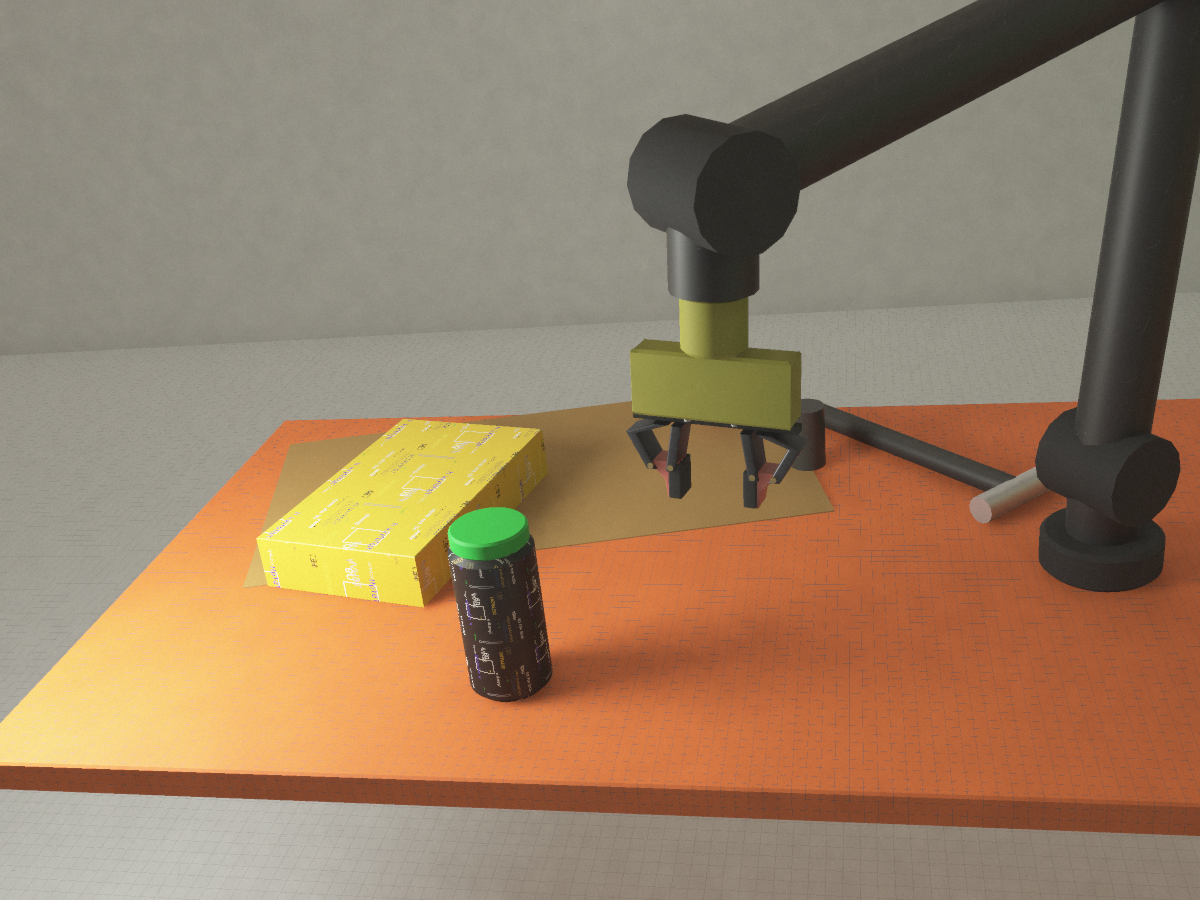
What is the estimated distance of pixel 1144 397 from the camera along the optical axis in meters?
1.05

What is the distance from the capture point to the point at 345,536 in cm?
122.3

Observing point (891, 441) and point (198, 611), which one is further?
point (891, 441)

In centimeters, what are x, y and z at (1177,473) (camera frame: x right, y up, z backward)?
(48.7, -2.0, -108.7)

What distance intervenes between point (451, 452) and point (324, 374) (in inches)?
94.61

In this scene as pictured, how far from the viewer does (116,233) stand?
12.823 feet

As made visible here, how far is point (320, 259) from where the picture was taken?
3.86 meters

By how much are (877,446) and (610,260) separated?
243.3 cm

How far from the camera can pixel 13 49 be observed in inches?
145.72

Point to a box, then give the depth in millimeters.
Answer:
(400,510), 1261 millimeters

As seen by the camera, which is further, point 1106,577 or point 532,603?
point 1106,577

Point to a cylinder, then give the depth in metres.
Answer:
(816, 436), 1.353 metres

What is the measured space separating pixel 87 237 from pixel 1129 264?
3.55 meters

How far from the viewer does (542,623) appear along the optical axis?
104.1 cm

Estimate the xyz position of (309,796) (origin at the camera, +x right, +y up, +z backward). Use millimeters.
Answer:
(-226, -269, -1003)

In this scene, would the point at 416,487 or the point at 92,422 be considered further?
the point at 92,422

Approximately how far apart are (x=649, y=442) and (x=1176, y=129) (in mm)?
466

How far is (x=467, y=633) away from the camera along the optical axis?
103.0 centimetres

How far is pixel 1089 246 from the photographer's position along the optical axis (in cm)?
355.1
